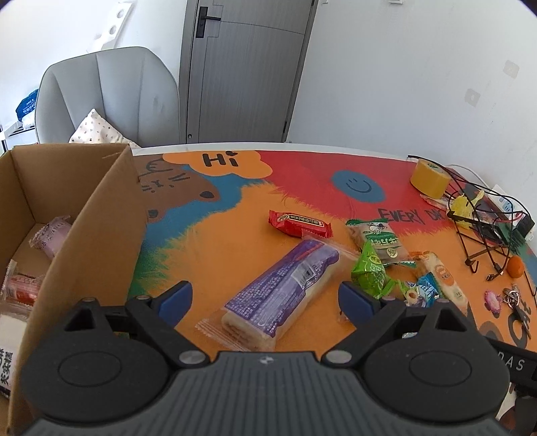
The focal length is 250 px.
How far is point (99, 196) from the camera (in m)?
0.12
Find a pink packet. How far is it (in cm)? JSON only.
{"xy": [53, 234], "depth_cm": 15.6}
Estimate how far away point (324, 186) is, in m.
0.34
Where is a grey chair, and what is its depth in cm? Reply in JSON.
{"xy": [107, 97], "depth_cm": 56.0}
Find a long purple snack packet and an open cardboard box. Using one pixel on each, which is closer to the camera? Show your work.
Long purple snack packet: at (285, 285), depth ≈ 17.3 cm
Open cardboard box: at (90, 234), depth ≈ 10.7 cm
Comparison: 10.7 < 17.3
Closer: open cardboard box
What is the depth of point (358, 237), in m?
0.25
